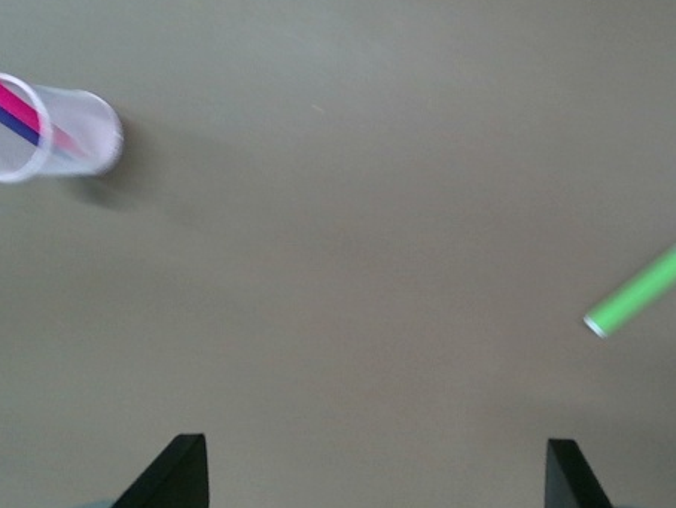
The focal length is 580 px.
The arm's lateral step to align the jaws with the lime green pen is 0.23 m right.
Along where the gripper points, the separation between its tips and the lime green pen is 0.33 m.
